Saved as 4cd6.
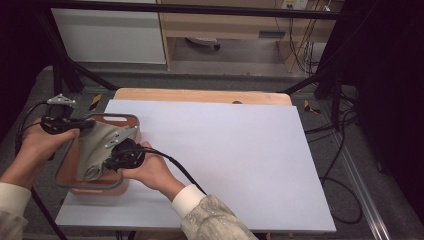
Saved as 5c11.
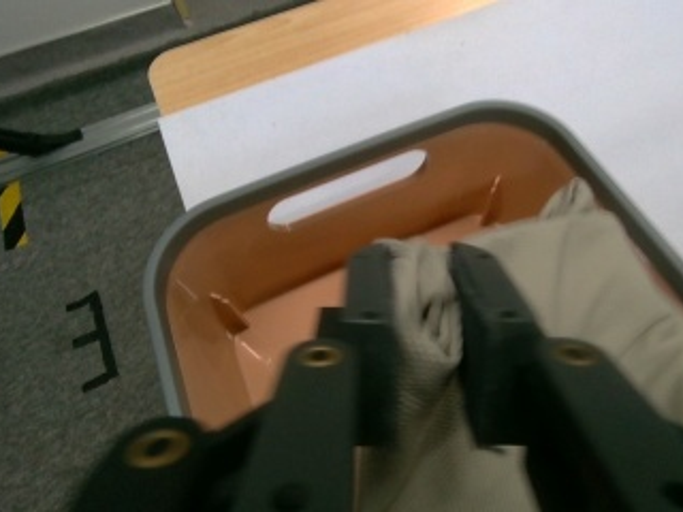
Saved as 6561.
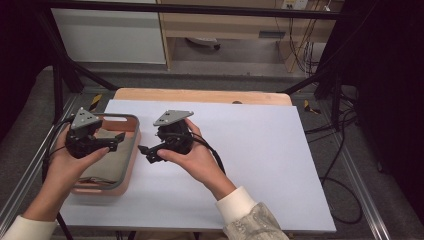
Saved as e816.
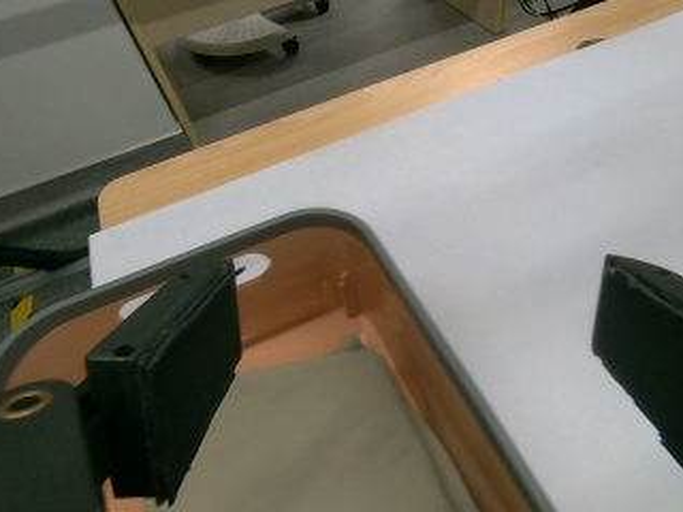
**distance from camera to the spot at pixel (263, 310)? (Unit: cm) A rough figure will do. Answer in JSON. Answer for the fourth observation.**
{"answer_cm": 29}

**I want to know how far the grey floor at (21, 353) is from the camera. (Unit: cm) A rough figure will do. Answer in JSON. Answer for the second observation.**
{"answer_cm": 94}

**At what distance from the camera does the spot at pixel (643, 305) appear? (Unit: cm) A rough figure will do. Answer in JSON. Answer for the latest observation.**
{"answer_cm": 8}

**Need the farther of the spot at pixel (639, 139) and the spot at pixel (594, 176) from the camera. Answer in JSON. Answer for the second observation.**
{"answer": "spot at pixel (639, 139)"}

